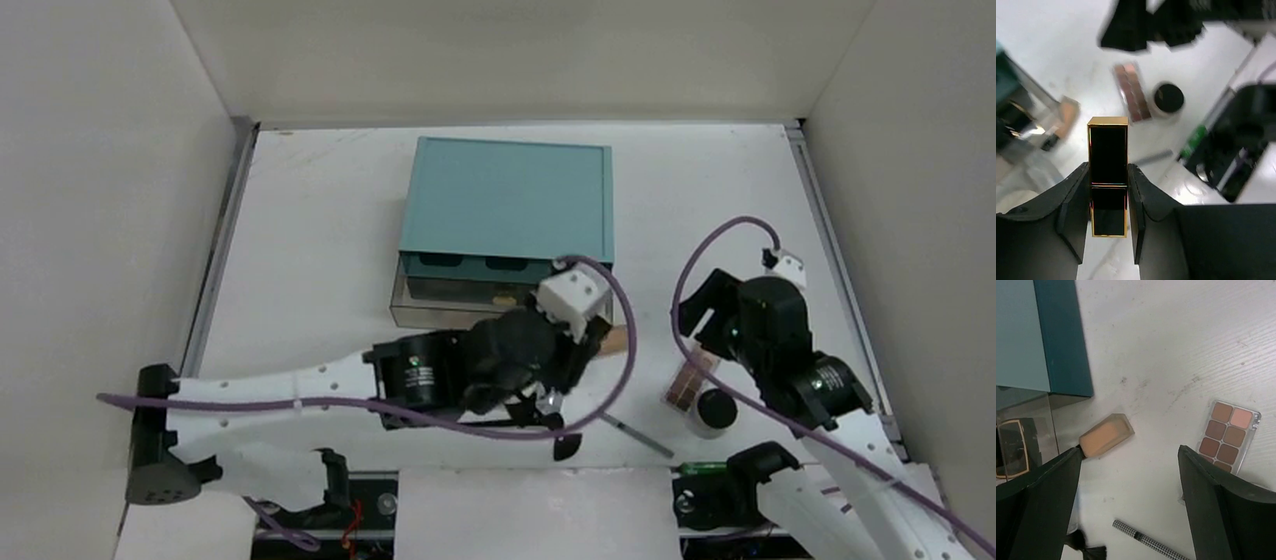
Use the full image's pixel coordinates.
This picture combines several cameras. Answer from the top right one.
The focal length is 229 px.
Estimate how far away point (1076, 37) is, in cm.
48.1
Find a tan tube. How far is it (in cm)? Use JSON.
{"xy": [1063, 119], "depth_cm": 39.5}
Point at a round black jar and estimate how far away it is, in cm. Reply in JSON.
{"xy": [1169, 98], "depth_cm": 44.1}
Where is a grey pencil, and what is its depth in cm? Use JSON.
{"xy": [1153, 157], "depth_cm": 42.6}
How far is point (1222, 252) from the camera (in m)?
0.030
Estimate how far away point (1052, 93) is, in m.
0.436
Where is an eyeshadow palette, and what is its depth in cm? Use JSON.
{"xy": [1131, 92], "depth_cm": 45.6}
